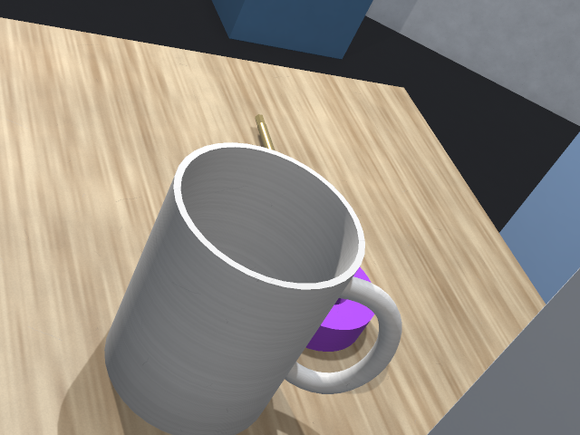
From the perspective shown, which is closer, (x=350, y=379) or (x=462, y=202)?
(x=350, y=379)

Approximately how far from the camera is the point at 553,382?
250 millimetres

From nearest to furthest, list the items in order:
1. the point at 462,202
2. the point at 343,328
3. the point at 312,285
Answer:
the point at 312,285 < the point at 343,328 < the point at 462,202

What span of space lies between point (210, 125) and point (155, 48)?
0.09m

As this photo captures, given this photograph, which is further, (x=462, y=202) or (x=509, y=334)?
(x=462, y=202)

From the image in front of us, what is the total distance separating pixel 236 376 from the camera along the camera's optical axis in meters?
0.34

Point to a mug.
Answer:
(227, 317)

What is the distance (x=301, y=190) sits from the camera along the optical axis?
0.37m

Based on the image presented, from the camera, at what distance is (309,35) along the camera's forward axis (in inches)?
105.89

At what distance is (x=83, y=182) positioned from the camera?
0.46 meters

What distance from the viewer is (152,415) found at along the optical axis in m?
0.36

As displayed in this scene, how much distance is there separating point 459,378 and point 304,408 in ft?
0.36

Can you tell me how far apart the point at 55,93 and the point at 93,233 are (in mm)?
121

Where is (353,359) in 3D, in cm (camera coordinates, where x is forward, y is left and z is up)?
(44.8, -3.5, -7.7)

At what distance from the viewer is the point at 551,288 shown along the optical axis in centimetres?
87.5

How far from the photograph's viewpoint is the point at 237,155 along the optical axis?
1.189ft

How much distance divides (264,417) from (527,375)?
170 millimetres

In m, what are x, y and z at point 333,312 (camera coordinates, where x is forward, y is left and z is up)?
(0.439, -0.023, -0.051)
